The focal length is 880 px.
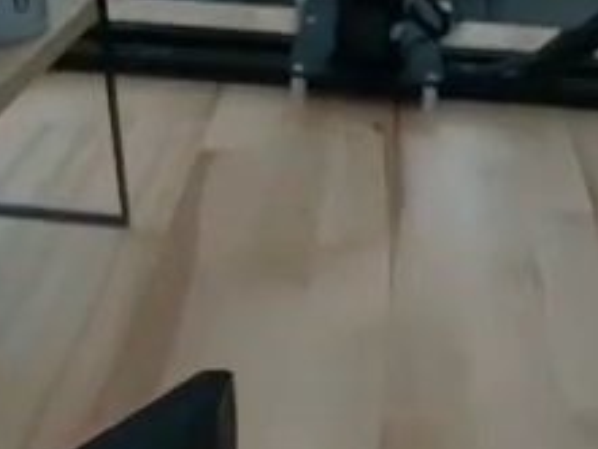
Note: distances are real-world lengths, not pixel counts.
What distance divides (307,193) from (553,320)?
19.4 cm

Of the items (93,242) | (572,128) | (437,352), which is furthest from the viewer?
(572,128)

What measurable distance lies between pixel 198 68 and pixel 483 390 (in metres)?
0.416

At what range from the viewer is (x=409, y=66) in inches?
28.20

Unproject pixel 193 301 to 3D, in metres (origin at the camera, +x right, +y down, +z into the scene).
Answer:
(-0.058, 0.044, 0.500)

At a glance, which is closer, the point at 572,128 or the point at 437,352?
the point at 437,352

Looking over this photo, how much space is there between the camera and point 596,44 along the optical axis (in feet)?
2.275

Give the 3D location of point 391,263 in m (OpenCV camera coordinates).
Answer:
(0.057, 0.024, 0.533)

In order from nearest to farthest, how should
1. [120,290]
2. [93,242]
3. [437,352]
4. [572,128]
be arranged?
[437,352]
[120,290]
[93,242]
[572,128]

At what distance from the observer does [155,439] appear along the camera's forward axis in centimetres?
8.3

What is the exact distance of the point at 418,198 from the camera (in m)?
0.599

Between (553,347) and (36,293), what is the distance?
0.289 meters

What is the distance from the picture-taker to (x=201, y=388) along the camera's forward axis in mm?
99

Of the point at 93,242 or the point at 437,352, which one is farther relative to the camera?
the point at 93,242

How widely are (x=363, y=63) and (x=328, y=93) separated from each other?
1.51 inches

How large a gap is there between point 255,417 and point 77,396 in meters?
0.088

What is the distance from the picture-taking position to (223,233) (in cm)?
55.6

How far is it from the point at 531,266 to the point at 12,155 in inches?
14.37

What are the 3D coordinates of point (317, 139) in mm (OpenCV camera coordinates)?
(16, -64, 669)

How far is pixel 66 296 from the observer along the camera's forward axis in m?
0.503

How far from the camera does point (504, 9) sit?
3158 mm

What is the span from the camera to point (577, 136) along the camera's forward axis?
0.681m
